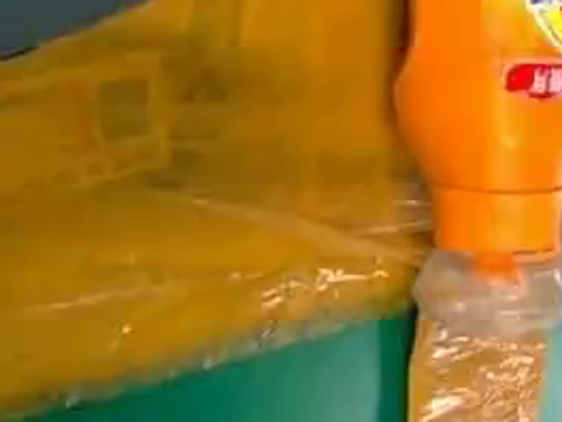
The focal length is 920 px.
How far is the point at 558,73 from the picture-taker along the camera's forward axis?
1.055ft

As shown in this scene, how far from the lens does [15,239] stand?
0.252m

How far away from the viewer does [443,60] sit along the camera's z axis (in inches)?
12.68

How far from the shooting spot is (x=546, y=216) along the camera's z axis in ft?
1.116

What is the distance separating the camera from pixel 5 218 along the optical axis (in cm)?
24.9

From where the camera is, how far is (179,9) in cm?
27.9

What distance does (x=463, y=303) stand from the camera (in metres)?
0.356

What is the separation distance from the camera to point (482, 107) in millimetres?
321
